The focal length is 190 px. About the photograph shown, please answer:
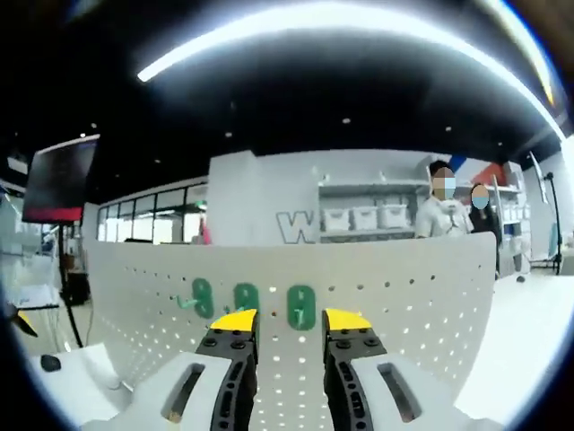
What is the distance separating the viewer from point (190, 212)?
3607 mm

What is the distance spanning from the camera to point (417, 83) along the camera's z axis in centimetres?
135.8

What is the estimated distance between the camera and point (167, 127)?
6.801ft

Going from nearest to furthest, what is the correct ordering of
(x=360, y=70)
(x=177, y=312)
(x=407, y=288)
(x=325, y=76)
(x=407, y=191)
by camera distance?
1. (x=407, y=288)
2. (x=177, y=312)
3. (x=360, y=70)
4. (x=325, y=76)
5. (x=407, y=191)

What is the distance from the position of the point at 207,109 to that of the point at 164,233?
3.003 m

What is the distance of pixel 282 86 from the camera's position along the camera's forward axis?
173.1 cm

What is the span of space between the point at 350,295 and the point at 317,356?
71 mm

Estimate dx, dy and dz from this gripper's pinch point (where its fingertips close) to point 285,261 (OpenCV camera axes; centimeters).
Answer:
(-1.6, -2.0, 3.8)

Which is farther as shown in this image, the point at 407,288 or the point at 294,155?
the point at 294,155

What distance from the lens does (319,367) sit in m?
0.148

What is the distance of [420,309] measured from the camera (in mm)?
140

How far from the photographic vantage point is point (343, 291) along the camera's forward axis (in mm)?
155

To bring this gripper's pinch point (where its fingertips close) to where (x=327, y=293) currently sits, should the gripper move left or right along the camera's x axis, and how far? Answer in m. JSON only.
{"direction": "right", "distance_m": 0.021}

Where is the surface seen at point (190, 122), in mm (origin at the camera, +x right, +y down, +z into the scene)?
(-1389, -1383, 2110)

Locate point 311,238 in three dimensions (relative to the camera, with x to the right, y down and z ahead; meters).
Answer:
(0.297, 0.229, 2.685)

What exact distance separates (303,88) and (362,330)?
229.5 cm

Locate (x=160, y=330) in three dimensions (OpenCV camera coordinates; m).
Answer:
(-0.176, 0.146, 0.179)

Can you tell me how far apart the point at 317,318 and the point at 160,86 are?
2550 millimetres

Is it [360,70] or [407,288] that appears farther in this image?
[360,70]

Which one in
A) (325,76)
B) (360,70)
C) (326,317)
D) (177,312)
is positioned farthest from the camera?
(325,76)

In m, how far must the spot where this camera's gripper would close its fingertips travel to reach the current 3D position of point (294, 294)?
0.035

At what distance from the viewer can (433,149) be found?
2.459 meters

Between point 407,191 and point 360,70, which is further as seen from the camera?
point 407,191

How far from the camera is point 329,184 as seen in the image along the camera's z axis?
2.073 metres

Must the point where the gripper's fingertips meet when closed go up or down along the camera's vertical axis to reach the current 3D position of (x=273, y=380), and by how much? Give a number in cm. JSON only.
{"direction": "down", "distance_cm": 11.5}

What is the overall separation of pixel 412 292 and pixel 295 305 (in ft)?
0.366

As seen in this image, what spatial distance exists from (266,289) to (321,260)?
0.184ft
